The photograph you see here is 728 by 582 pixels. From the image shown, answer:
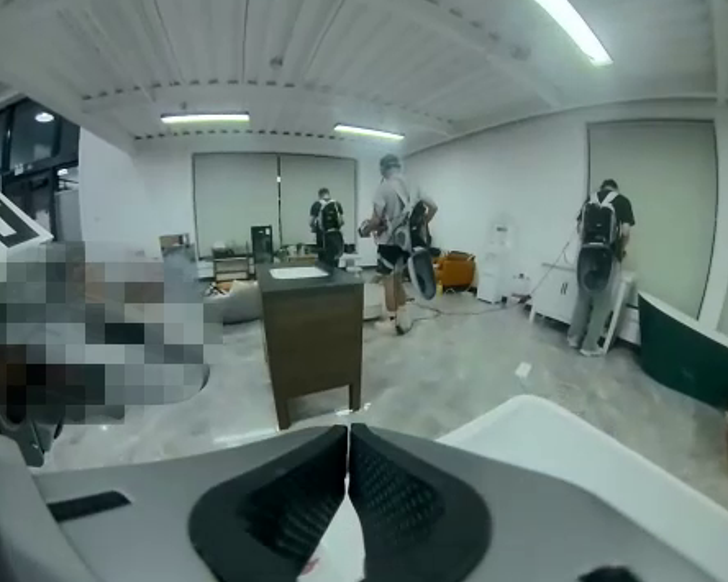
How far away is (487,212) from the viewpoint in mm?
3584

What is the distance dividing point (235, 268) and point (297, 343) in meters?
4.250

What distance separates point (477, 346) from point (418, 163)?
13.614 ft

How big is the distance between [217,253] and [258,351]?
11.248ft

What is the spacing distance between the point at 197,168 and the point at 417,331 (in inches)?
194.31

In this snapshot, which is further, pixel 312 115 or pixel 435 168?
pixel 435 168

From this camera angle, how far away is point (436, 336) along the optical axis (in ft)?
7.492

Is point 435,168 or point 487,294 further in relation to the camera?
point 435,168

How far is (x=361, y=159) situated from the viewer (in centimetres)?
505.8

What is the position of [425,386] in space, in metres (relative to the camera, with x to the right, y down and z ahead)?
(0.408, 0.622, 1.542)

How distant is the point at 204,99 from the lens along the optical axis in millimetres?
2497

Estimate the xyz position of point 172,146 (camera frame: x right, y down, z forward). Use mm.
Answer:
(-3604, -2821, 3677)

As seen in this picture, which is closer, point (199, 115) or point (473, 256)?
point (199, 115)

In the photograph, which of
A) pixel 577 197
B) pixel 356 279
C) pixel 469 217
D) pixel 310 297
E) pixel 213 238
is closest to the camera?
pixel 310 297

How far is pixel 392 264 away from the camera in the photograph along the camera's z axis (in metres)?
2.154

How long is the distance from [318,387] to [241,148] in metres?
4.911

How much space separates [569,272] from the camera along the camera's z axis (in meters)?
2.243

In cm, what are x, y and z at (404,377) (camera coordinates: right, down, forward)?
(27.9, 59.5, 163.4)

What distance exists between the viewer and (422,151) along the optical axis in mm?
4689

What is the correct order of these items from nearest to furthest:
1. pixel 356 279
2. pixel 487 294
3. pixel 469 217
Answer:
pixel 356 279 < pixel 487 294 < pixel 469 217

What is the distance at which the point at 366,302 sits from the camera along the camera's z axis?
103.00 inches

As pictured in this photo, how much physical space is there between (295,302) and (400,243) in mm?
1284

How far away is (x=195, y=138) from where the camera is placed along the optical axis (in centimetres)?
380.3
